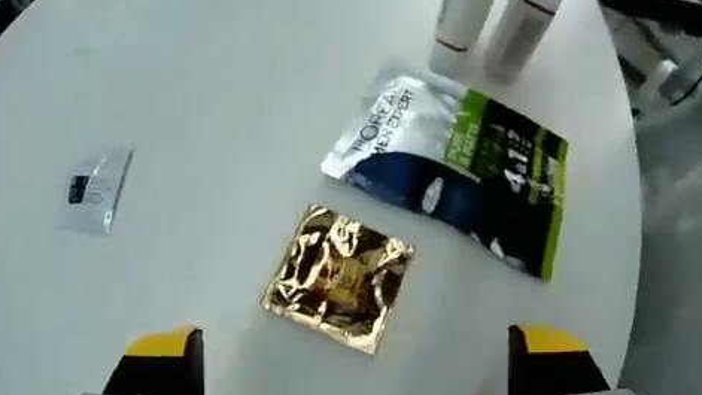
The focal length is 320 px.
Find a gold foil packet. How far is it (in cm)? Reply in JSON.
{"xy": [340, 273], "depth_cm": 16.2}
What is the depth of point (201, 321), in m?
0.146
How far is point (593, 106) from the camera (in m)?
0.234
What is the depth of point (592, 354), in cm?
14.4
